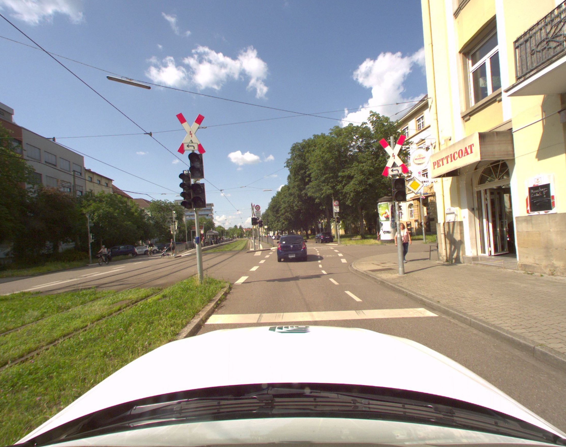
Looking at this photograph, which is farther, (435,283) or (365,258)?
(365,258)

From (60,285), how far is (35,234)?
66.2 feet

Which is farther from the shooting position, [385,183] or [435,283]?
[385,183]

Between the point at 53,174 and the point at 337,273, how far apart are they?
187ft

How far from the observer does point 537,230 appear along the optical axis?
6.15 meters

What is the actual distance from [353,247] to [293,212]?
26923 millimetres

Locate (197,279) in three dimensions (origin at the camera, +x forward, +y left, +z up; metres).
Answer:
(8.31, 2.86, -1.86)

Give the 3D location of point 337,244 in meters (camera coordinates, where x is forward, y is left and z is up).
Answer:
(26.33, -5.85, -2.27)

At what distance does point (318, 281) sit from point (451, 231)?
217 inches

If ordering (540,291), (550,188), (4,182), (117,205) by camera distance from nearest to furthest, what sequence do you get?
(540,291) < (550,188) < (4,182) < (117,205)

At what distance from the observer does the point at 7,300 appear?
763 centimetres

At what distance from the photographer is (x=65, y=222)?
27.2 m

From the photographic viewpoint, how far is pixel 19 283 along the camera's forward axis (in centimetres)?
1280

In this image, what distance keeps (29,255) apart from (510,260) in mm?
36476

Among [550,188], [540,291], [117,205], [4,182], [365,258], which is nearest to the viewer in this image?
[540,291]

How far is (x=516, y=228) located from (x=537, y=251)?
2.53 feet

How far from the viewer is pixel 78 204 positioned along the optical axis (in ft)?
110

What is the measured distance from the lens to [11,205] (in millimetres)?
21371

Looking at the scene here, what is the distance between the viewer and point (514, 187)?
6.86m

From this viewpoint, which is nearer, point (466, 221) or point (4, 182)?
point (466, 221)

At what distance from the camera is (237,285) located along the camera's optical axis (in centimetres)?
781

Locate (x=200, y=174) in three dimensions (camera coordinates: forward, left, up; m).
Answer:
(7.56, 2.49, 1.46)

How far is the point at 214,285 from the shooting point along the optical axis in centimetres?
715
